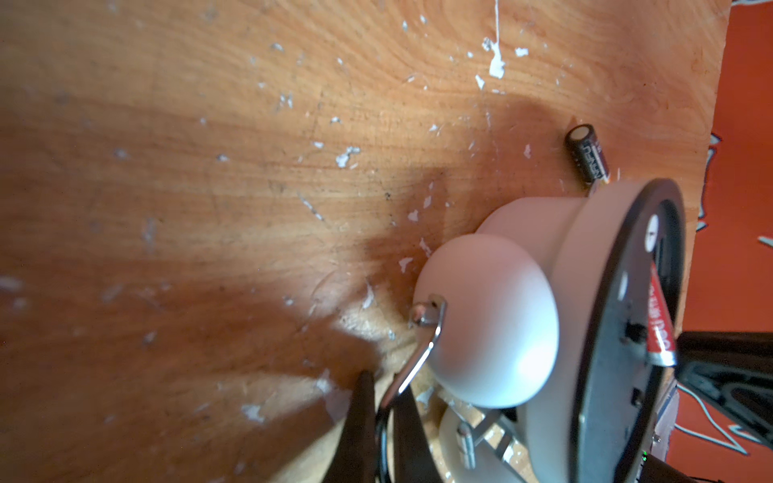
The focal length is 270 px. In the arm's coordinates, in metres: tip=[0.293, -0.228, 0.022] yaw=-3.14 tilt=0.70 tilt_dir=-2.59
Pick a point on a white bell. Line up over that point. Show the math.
White bell: pixel (490, 323)
Where the gripper would land: (381, 377)
Offset right in the image ≈ 0.012 m
Offset up in the image ≈ 0.030 m
Image right, in the arm's axes = (cos(yaw), sin(yaw)) = (cos(-3.14), sin(-3.14)) = (-1.000, -0.002)
Image up, in the arm's axes = (-sin(yaw), cos(yaw)) = (0.002, -1.000)
Move = offset right · image right + offset up · image up = 0.012 · (-1.000, -0.002) + 0.030 · (0.002, -1.000) = (-0.012, -0.030) m
Target = tip + move = (0.293, -0.228) + (-0.012, -0.030) = (0.281, -0.258) m
Distance to move = √((-0.012)² + (-0.030)²) = 0.032 m
Lined up already (within 0.02 m)? 0.032 ≥ 0.02, so no
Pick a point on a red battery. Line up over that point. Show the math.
Red battery: pixel (659, 331)
Where the gripper would land: (381, 377)
Offset right in the image ≈ 0.104 m
Offset up in the image ≈ 0.009 m
Image right, in the arm's axes = (cos(yaw), sin(yaw)) = (cos(-3.14), sin(-3.14)) = (-1.000, -0.002)
Image up, in the arm's axes = (-sin(yaw), cos(yaw)) = (0.002, -1.000)
Move = offset right · image right + offset up · image up = 0.104 · (-1.000, -0.002) + 0.009 · (0.002, -1.000) = (-0.104, -0.009) m
Target = tip + move = (0.293, -0.228) + (-0.104, -0.009) = (0.189, -0.237) m
Distance to move = √((-0.104)² + (-0.009)²) = 0.104 m
Lined up already (within 0.02 m)? 0.104 ≥ 0.02, so no
